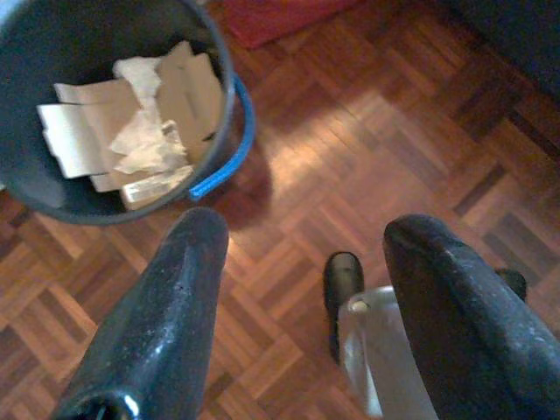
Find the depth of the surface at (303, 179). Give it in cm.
65.4 centimetres
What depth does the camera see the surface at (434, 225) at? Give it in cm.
8.6 centimetres
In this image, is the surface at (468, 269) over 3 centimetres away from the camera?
yes
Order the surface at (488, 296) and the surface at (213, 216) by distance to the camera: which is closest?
the surface at (488, 296)
